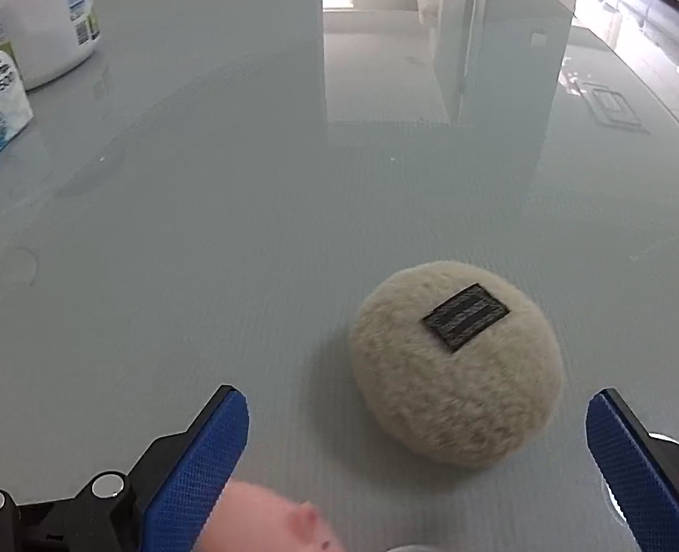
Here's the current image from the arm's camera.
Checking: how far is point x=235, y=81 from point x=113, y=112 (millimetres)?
110 millimetres

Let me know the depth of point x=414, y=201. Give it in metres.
0.242 metres

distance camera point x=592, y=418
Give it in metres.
0.099 metres

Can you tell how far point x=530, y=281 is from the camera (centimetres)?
20.2 centimetres

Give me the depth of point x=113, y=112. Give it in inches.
13.5 inches

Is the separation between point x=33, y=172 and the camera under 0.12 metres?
no

